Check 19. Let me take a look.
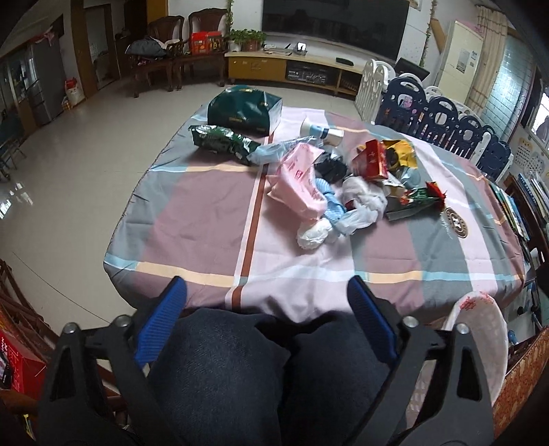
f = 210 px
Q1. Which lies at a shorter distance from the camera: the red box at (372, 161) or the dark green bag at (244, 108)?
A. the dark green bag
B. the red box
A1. B

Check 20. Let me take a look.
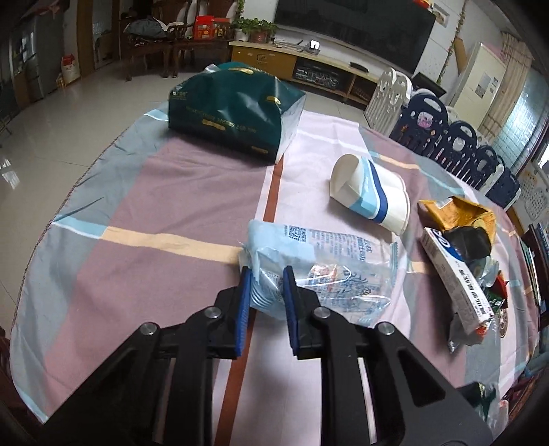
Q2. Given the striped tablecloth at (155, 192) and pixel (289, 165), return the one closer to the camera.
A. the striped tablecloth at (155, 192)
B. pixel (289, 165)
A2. A

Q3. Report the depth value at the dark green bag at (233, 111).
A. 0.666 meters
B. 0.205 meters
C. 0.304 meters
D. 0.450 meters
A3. B

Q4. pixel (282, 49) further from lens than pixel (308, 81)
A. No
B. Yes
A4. A

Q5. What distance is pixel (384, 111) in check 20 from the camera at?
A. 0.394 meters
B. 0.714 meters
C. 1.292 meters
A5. C

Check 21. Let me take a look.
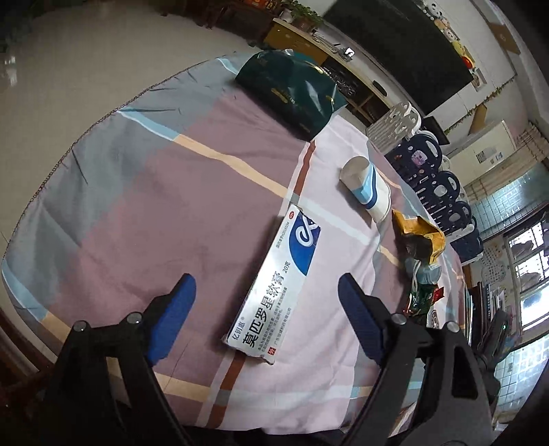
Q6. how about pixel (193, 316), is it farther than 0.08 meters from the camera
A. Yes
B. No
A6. A

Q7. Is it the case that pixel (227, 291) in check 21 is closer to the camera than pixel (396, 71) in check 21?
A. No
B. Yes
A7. B

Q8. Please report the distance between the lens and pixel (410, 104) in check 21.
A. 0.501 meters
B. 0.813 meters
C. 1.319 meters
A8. C

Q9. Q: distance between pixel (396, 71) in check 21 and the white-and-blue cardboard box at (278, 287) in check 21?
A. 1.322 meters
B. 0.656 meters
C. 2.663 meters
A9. C

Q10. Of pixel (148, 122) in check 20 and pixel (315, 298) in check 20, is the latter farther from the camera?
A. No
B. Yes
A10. A

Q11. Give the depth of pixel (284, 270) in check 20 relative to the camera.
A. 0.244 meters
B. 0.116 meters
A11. B

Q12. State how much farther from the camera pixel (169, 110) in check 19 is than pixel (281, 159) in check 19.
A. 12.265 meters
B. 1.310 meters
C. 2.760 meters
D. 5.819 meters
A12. B

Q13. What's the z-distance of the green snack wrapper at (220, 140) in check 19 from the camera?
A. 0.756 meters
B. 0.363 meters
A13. B

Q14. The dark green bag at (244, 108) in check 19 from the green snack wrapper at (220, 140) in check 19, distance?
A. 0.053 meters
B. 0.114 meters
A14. B

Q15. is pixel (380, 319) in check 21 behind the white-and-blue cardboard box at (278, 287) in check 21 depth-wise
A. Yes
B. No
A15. B

